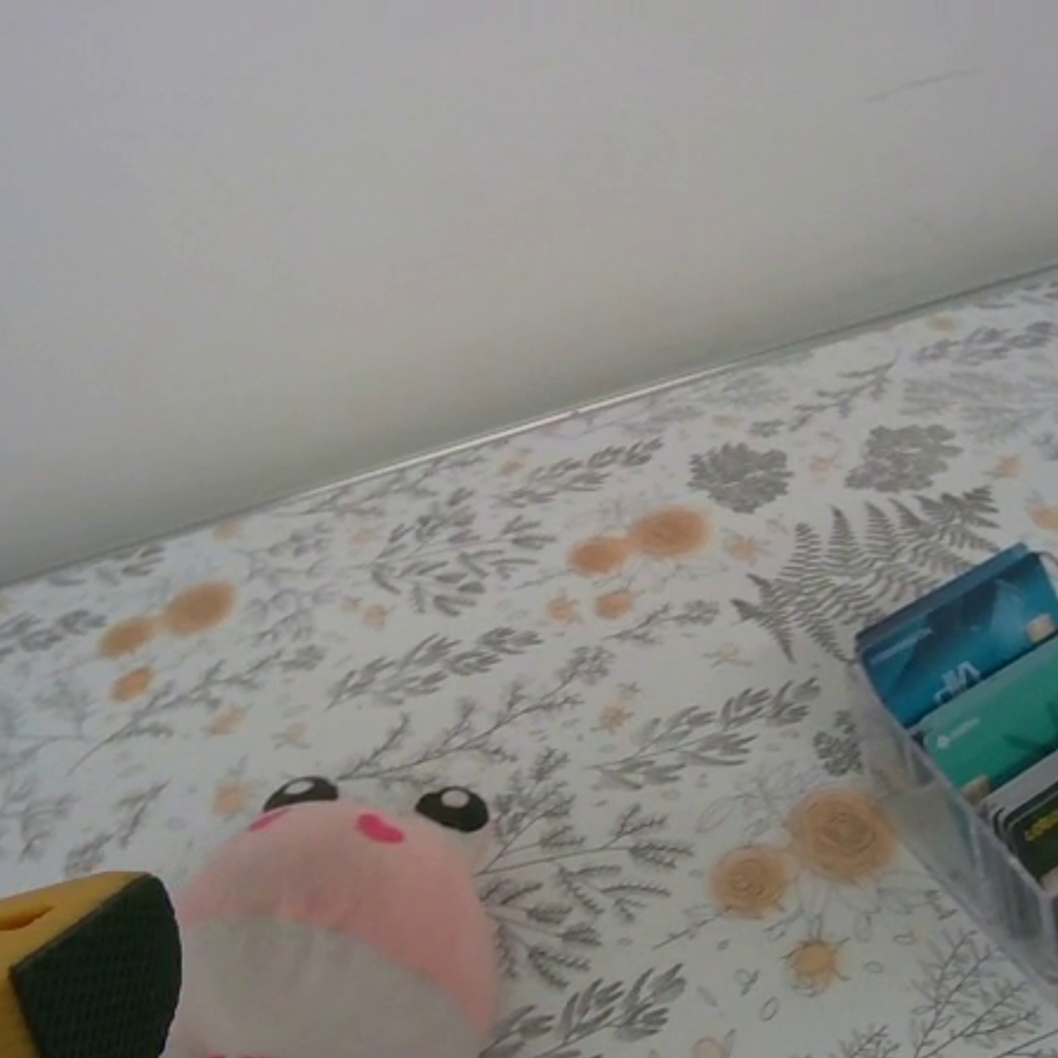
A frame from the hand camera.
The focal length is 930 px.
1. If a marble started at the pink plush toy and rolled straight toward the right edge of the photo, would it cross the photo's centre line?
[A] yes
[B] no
[A] yes
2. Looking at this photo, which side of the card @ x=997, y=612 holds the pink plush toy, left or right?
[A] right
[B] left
[B] left
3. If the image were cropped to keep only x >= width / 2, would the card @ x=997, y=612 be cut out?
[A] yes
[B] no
[B] no
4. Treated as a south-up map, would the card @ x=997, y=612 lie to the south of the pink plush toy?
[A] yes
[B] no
[A] yes
